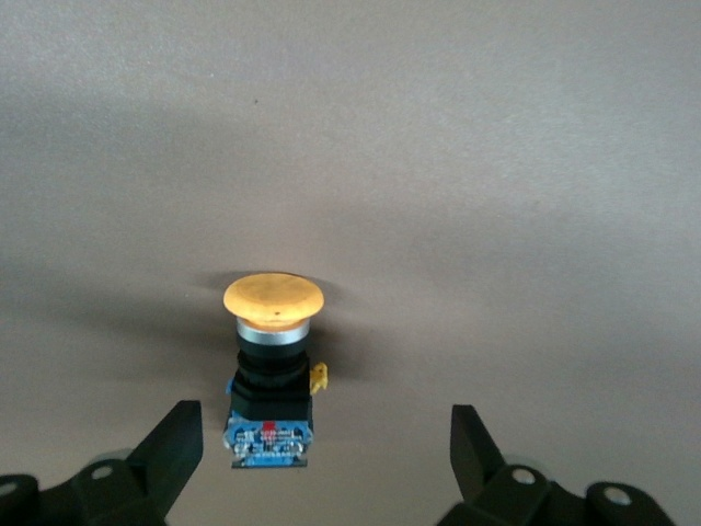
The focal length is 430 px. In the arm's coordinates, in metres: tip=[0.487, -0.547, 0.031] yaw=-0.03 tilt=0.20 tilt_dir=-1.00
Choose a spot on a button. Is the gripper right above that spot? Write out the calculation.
Button: pixel (271, 362)
Going straight down, the gripper lands at: (322, 379)
Gap right in the image ≈ -0.020 m
Gap up in the image ≈ 0.025 m
Image right, in the arm's axes = (cos(yaw), sin(yaw)) = (cos(-0.03), sin(-0.03)) = (1.000, -0.030)
Image up, in the arm's axes = (-sin(yaw), cos(yaw)) = (0.030, 1.000)
Move = gap right · image right + gap up · image up = -0.020 · (1.000, -0.030) + 0.025 · (0.030, 1.000) = (-0.019, 0.026) m
Goal = tip + move = (0.487, -0.547) + (-0.019, 0.026) = (0.468, -0.521) m
Distance to move = √((-0.019)² + 0.026²) = 0.032 m
Lined up (within 0.02 m)? 0.032 ≥ 0.02, so no
